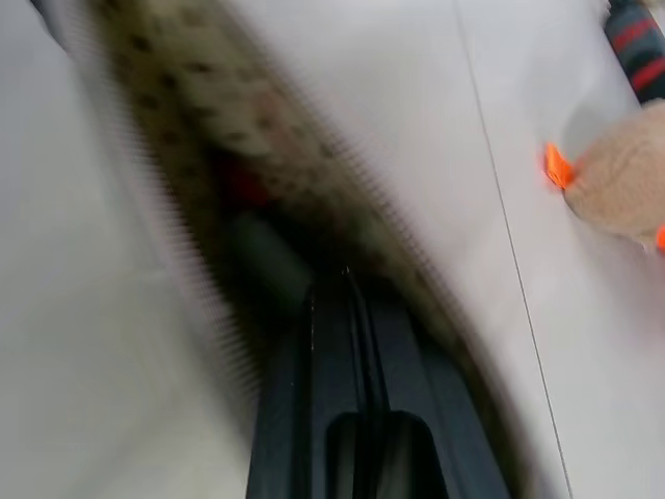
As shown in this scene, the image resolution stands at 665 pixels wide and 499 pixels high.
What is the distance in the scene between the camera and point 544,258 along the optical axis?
0.846ft

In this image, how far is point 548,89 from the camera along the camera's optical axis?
1.068 feet

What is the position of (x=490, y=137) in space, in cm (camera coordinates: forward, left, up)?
(27.8, -11.2, 7.6)

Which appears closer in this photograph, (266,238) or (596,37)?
(266,238)

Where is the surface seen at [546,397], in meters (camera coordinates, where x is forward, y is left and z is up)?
(0.219, -0.118, -0.080)

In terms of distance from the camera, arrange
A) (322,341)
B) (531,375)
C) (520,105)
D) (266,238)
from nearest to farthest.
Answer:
1. (322,341)
2. (266,238)
3. (531,375)
4. (520,105)

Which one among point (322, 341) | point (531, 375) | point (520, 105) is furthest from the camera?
point (520, 105)

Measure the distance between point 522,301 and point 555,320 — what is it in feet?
0.084

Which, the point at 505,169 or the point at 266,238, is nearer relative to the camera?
the point at 266,238

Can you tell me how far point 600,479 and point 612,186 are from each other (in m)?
0.173

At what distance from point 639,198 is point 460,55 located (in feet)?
0.501

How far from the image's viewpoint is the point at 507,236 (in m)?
0.253

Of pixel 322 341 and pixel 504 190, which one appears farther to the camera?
pixel 504 190

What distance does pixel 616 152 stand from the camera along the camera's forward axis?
0.260 meters

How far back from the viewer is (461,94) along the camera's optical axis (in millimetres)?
283

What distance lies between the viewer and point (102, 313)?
0.153m

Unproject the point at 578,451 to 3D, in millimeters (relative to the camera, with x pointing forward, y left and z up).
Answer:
(214, -132, -107)

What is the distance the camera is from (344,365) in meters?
0.063

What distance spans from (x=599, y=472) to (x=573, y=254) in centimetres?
12.8

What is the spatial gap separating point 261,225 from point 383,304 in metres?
0.067

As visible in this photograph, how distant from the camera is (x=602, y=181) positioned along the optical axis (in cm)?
26.5

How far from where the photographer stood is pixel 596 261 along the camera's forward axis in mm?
275

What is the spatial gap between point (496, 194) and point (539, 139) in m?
0.075
